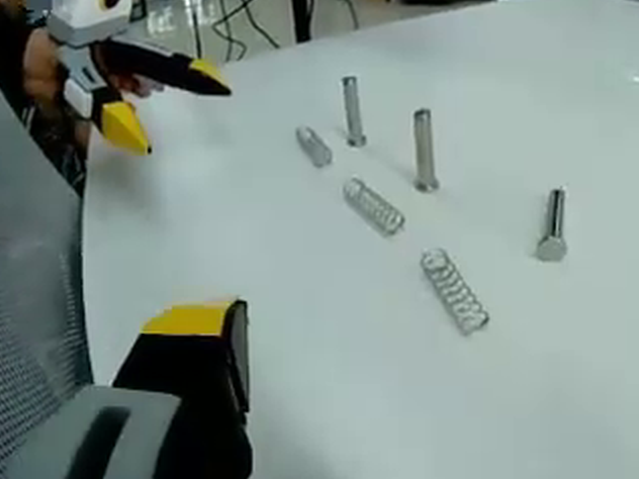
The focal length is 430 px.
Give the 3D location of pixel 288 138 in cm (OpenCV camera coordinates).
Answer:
(-3.3, -10.0, 42.7)

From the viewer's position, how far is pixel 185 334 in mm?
82

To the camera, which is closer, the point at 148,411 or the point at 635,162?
the point at 148,411

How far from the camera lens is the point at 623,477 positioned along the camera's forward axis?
11.6cm

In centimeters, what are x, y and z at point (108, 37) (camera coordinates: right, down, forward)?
(-20.2, -15.9, 32.3)

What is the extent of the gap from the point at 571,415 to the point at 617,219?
15.9cm

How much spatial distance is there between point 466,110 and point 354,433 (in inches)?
14.70

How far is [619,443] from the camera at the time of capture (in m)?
0.128

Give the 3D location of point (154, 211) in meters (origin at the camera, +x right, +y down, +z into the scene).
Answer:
(-0.141, -0.016, 0.347)

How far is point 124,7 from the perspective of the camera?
0.302m

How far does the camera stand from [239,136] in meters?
0.447

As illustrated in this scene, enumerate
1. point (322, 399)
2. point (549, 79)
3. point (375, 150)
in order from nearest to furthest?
point (322, 399) → point (375, 150) → point (549, 79)

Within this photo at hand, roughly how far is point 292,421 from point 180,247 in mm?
163

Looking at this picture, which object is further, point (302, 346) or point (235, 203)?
point (235, 203)

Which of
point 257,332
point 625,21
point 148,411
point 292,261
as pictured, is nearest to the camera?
point 148,411

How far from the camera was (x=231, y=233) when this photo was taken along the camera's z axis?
0.306 m

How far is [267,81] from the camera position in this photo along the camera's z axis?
1.954ft

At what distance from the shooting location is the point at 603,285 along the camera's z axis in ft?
0.647

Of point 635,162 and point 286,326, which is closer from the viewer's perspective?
point 286,326

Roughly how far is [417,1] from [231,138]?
4.451 meters

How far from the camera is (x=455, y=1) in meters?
3.827

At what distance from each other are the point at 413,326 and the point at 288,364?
65 mm
